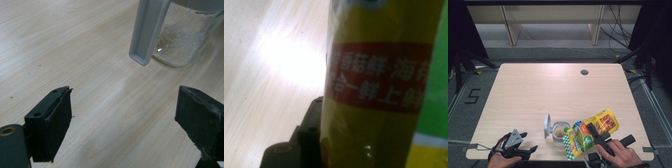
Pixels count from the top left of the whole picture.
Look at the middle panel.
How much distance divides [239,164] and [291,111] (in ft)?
0.462

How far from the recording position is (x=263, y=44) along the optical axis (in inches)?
11.27

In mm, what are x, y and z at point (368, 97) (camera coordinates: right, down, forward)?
(8, 3, 55)

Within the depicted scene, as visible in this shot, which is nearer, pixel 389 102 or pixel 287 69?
pixel 389 102

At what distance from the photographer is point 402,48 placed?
0.163 feet

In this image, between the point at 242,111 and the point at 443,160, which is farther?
the point at 242,111

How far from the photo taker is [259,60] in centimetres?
29.3

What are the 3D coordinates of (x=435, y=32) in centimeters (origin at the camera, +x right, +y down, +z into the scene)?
(2.2, -1.1, 4.7)

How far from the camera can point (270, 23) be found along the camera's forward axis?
0.283 m

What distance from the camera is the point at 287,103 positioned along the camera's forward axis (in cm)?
42.9

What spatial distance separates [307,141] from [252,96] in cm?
25.4

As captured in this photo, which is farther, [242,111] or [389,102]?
[242,111]

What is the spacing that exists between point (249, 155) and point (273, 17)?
232 mm

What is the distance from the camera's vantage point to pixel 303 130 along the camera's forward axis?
0.084 m

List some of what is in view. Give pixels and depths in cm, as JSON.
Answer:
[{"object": "yellow-green seasoning pouch", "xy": [400, 77], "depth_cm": 5.1}]

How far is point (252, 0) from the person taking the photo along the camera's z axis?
9.47 inches

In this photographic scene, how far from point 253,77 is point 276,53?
0.160ft

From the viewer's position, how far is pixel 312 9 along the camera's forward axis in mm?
363
